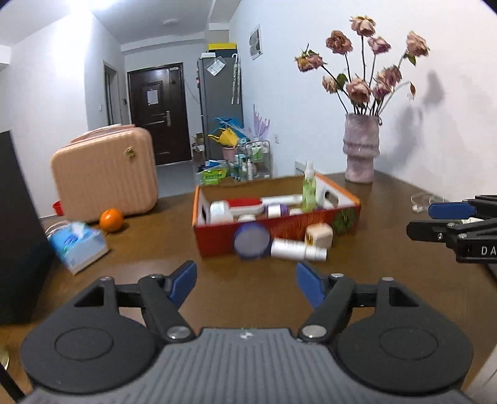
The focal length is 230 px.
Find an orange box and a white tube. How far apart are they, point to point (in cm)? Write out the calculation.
Orange box: pixel (217, 239), depth ≈ 39.7 cm
White tube: pixel (295, 250), depth ≈ 38.3 cm
Offset across the image ≈ 13.3 cm
Depth offset = 39.7 − 38.3 = 1.4 cm
Total distance = √(offset across the image² + depth offset²) = √(13.3² + 1.4²) = 13.4 cm
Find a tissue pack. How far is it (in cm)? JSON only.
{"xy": [79, 244], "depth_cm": 37.1}
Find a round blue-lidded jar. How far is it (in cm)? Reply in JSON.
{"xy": [251, 241], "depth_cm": 39.4}
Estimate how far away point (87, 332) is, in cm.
4.8
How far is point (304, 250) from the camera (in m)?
0.38
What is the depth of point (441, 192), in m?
0.58
